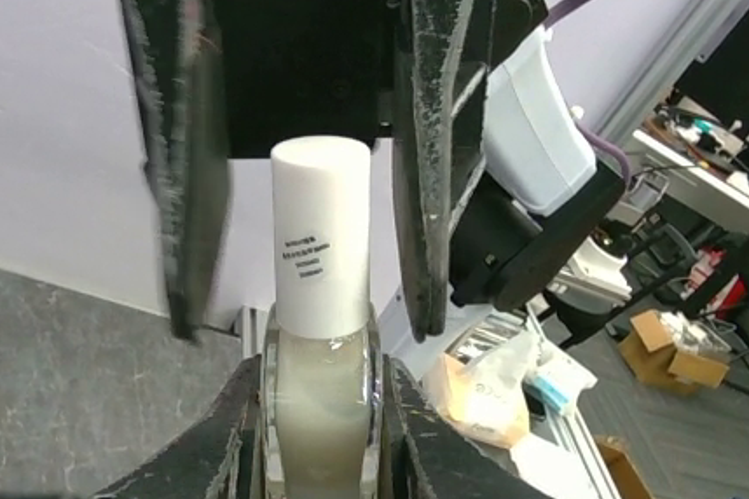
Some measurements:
Query: Does the white cap stretch wider than 3 cm?
Result: no
Query: please estimate depth for the white cap
Result: ~10 cm
Query: What is the maximum extent of the white cap?
Result: ~3 cm
